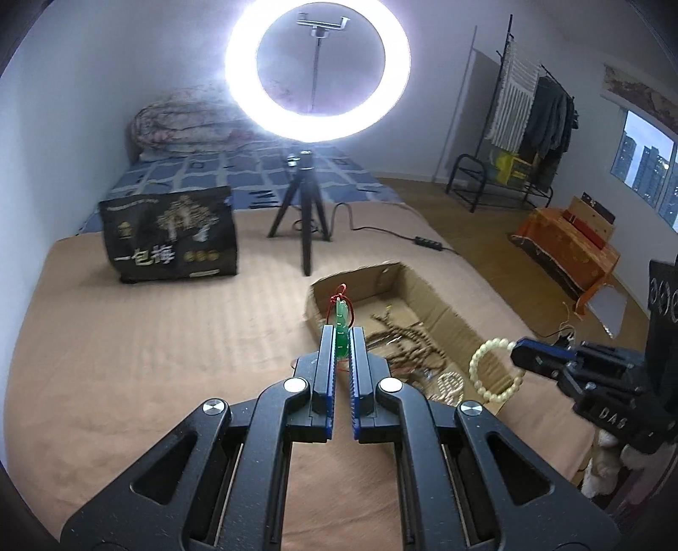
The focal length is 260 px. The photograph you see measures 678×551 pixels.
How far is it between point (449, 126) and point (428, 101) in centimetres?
33.6

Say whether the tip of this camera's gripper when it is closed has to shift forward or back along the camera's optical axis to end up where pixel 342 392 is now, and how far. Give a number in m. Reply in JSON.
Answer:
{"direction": "forward", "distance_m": 0.156}

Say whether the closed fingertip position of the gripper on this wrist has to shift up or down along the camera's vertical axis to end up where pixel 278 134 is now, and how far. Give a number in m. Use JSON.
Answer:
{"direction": "up", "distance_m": 0.232}

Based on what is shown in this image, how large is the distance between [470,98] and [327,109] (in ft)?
7.158

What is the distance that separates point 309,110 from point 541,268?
173.9 centimetres

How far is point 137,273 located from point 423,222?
693 mm

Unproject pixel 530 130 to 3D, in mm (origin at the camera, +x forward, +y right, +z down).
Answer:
(1592, 1659, -1199)

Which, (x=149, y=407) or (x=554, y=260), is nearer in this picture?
(x=149, y=407)

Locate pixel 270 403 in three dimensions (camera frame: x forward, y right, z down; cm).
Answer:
(7.2, -2.2, 4.2)

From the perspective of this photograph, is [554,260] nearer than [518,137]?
Yes

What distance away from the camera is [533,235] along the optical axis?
138.8 cm

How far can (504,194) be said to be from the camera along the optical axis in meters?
2.354

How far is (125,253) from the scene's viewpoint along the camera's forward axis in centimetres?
31.9

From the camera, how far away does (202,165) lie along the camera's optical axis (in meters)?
0.821

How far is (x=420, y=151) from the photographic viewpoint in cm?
194.2

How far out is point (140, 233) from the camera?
319mm

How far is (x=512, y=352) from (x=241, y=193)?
72.4 centimetres

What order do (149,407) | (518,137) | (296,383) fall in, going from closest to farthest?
(296,383)
(149,407)
(518,137)

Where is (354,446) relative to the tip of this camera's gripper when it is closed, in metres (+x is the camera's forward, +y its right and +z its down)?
(0.107, 0.016, 0.161)

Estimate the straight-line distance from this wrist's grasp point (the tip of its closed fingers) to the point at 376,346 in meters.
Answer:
0.232

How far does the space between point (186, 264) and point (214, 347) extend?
0.151 metres

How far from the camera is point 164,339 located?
0.290 meters

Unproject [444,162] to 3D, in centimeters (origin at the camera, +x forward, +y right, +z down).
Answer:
(209.2, 93.8, -95.2)

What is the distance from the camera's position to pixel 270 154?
100.2cm

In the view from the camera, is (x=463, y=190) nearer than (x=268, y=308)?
No

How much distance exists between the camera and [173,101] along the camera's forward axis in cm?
72.2

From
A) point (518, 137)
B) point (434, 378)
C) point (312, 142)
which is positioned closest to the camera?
point (434, 378)
